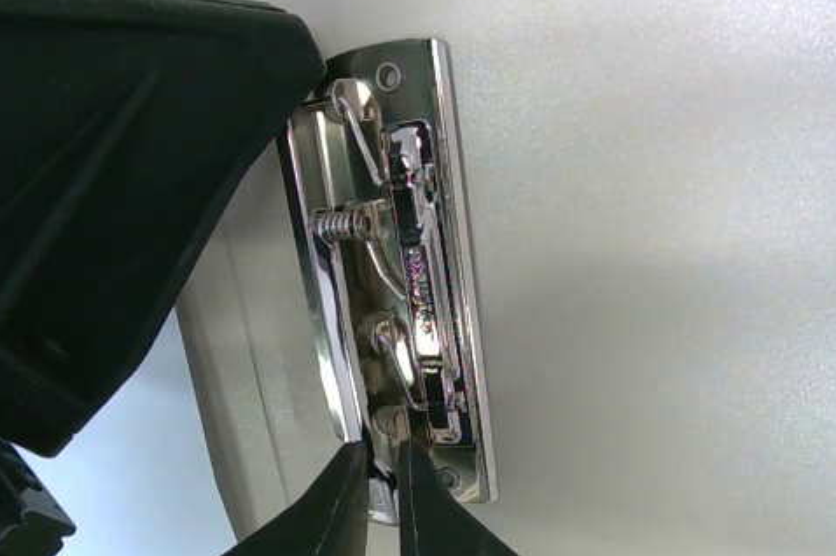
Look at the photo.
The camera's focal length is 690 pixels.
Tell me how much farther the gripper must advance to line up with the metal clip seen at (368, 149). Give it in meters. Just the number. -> 0.042
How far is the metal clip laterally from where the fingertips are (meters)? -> 0.002 to the left
